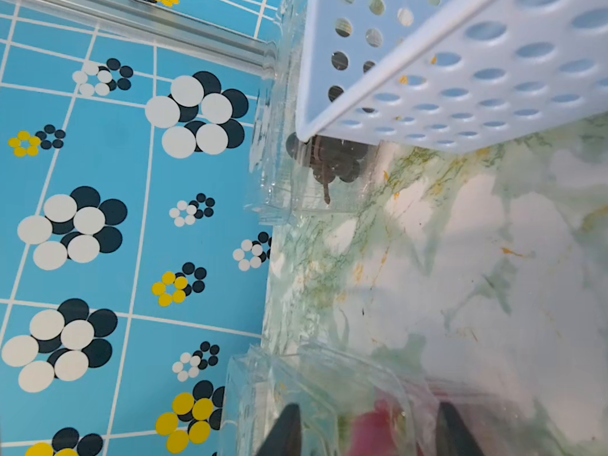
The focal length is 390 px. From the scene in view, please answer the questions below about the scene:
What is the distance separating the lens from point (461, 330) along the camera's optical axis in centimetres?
18.5

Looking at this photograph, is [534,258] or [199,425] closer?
[534,258]

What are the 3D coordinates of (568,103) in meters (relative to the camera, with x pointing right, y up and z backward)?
(0.088, 0.038, -0.114)

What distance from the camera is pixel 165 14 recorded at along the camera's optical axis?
57.1 cm

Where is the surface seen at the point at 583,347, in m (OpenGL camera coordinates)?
(0.100, -0.040, -0.126)

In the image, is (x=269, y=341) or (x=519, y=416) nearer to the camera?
(x=519, y=416)

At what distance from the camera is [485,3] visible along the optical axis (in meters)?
0.072

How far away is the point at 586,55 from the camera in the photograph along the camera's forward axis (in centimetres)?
8.5

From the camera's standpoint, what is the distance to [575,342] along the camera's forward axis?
0.420ft

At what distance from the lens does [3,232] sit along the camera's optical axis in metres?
0.570

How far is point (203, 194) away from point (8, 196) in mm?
245

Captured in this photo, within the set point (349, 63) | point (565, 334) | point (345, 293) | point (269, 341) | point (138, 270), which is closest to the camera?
point (565, 334)

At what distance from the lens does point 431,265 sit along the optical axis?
21.4 cm

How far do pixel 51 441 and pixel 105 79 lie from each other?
472 mm

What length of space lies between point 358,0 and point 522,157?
11.0 cm

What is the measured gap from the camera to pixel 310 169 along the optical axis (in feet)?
0.908

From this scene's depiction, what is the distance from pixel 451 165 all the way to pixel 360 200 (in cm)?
10.7

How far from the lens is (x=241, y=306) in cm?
64.9

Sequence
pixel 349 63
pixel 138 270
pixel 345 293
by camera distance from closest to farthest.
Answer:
pixel 349 63, pixel 345 293, pixel 138 270

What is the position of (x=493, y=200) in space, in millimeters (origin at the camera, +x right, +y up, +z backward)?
(92, 13, -173)

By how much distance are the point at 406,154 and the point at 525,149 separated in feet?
0.329

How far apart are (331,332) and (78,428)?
42.9 cm

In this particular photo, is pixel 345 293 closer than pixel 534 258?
No
